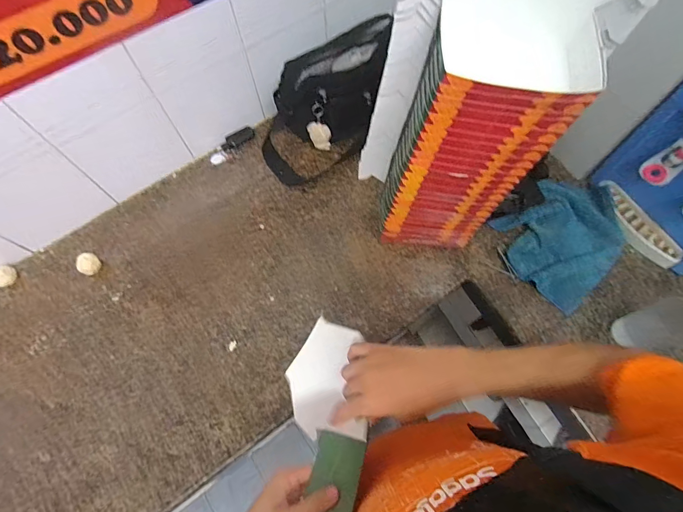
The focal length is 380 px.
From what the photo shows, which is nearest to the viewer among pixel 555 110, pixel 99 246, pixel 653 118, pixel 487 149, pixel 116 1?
pixel 555 110

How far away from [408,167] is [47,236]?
0.798 m

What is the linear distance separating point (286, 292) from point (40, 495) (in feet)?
1.796

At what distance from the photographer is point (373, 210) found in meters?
0.840

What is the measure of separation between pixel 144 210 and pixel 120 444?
19.15 inches

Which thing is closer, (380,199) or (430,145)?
(430,145)

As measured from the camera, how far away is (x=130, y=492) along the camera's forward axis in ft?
2.129

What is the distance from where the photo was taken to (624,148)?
2.460 feet

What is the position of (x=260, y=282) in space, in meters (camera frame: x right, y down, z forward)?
(-0.169, 0.055, 0.784)

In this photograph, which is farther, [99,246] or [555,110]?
[99,246]

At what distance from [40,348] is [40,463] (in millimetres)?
211

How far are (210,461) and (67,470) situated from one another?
25.8 cm

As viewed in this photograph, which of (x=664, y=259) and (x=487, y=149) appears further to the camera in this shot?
(x=664, y=259)

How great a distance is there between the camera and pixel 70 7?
21.50 inches

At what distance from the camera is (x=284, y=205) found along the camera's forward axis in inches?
33.64

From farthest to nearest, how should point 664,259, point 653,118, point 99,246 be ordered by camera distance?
point 99,246 → point 664,259 → point 653,118

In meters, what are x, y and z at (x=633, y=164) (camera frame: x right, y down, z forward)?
(0.575, -0.181, 0.739)

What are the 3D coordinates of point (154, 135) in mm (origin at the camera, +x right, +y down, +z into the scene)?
(-399, -257, 801)

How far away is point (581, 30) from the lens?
450mm

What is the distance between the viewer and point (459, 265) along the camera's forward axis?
30.98 inches

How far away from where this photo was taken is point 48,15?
0.536 m

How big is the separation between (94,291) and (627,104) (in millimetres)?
1118

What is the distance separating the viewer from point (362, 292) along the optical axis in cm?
76.8
